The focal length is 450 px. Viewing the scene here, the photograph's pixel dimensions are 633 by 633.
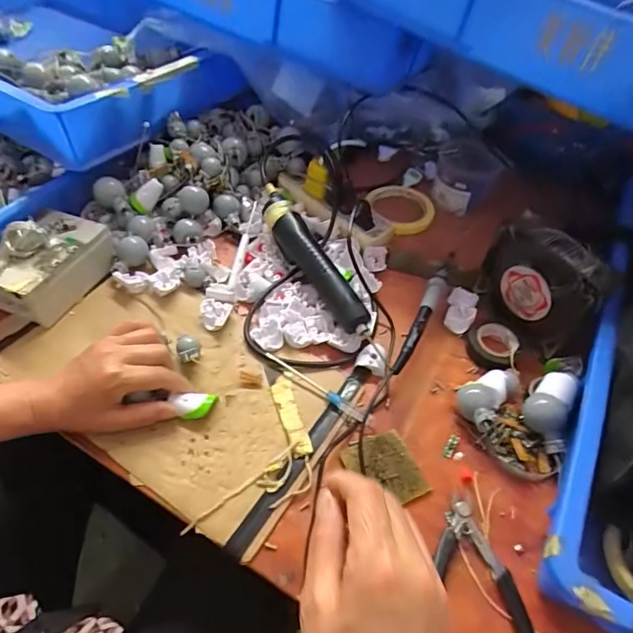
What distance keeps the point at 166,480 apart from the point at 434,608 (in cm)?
25.6

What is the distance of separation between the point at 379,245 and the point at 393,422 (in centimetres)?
23.8

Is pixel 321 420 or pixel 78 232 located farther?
pixel 78 232

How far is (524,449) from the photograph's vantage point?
1.369 ft

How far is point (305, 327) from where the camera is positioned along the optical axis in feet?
1.643

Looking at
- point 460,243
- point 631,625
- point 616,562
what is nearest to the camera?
point 631,625

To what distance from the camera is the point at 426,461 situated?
415mm

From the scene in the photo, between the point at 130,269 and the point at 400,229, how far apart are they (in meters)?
0.355

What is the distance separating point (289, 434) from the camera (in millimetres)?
419

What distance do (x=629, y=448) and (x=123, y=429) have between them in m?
0.419

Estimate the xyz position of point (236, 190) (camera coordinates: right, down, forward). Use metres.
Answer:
(-0.108, -0.171, 0.613)

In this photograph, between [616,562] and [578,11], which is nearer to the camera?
[616,562]

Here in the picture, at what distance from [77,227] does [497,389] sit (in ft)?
1.607

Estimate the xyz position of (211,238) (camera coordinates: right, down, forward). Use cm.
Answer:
(-13.9, -10.4, 59.5)

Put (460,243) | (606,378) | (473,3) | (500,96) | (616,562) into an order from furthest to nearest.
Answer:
(500,96) → (460,243) → (473,3) → (606,378) → (616,562)

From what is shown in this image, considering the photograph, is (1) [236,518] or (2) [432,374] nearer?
(1) [236,518]

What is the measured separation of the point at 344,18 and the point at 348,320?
1.412 ft

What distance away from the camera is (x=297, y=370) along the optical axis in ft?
1.545

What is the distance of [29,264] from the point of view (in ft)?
1.570

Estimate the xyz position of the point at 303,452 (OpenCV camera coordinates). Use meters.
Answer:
(-0.012, 0.124, 0.409)

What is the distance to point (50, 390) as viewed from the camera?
15.53 inches

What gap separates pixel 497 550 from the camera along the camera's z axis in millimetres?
370

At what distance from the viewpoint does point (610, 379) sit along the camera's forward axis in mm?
391
